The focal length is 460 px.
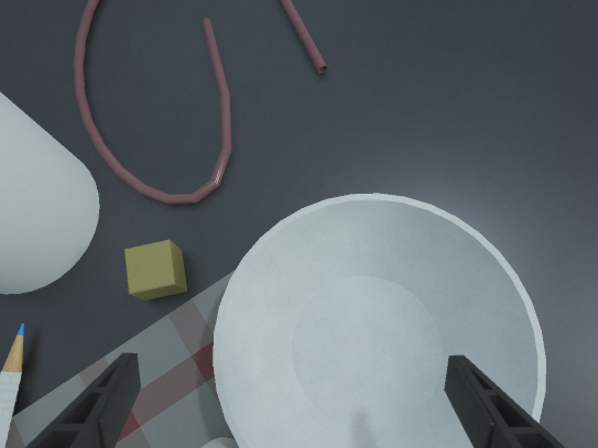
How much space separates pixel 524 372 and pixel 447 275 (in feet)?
0.168

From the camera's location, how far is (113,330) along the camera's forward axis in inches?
9.32

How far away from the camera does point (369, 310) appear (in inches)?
9.00

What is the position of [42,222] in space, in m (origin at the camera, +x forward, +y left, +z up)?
(0.209, 0.118, 0.000)

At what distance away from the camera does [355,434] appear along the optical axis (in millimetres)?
210

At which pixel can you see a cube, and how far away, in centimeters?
(155, 270), 22.2 centimeters

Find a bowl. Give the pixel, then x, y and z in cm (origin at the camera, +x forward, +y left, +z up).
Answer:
(370, 348), at (22.3, -3.4, -6.0)

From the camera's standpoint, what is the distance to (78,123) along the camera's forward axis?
27.4 centimetres

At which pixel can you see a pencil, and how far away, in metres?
[0, 416], 0.215 metres

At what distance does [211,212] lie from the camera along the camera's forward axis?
0.254 metres

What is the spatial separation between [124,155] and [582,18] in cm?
27.8

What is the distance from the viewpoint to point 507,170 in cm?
25.3

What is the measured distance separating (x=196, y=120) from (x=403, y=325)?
16.2 centimetres

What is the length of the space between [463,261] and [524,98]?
0.115m

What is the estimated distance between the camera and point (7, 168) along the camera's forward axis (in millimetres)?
181

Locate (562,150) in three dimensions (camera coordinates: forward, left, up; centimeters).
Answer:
(25.5, -14.1, 3.9)

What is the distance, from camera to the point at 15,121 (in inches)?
7.54
